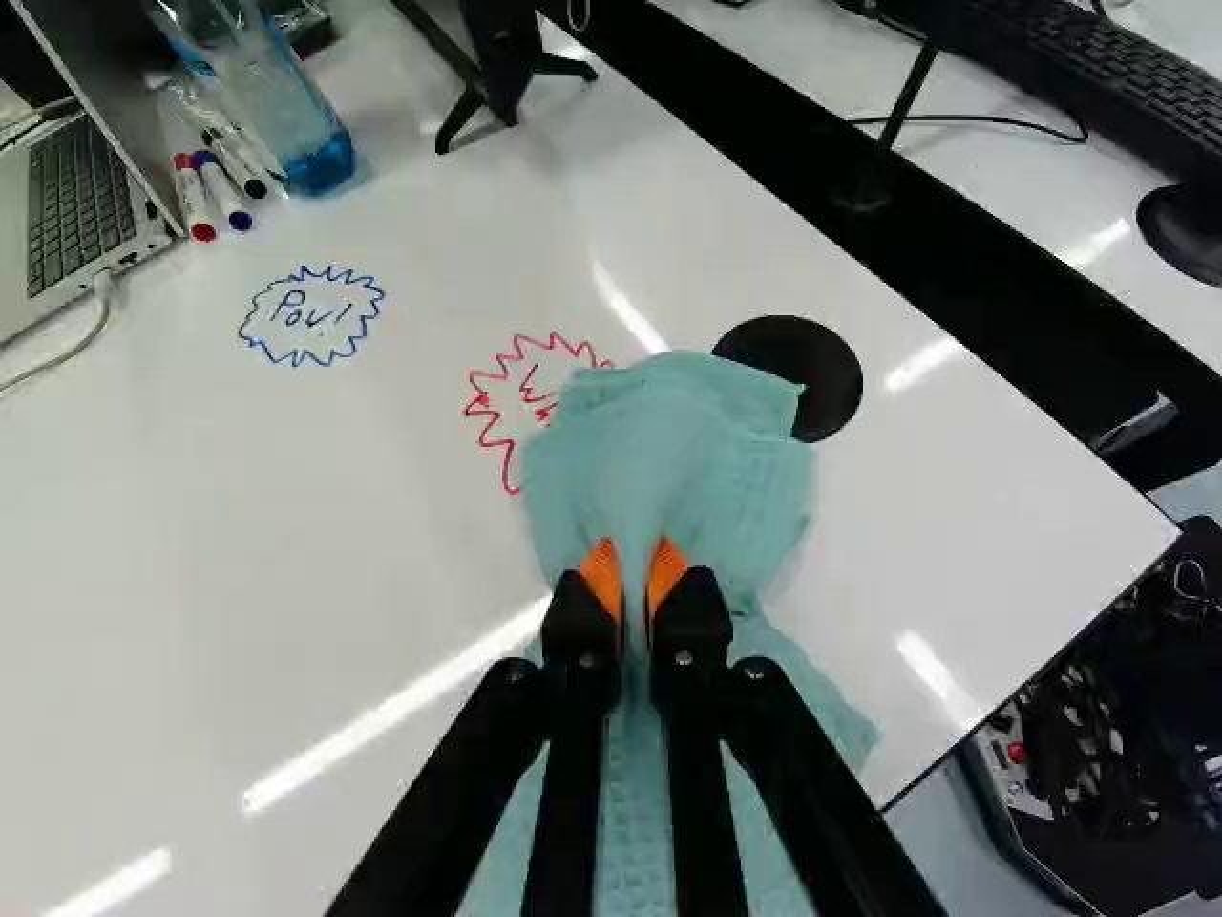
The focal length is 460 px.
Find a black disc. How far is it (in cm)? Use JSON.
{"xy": [812, 365], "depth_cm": 27.0}
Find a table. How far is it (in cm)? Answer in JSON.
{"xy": [210, 652], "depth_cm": 24.2}
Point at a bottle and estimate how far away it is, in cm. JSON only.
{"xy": [289, 115], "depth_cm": 32.6}
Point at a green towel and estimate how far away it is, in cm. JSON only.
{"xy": [667, 449], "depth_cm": 21.5}
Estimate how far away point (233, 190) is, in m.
0.378
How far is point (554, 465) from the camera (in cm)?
23.0
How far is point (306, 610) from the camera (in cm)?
24.6
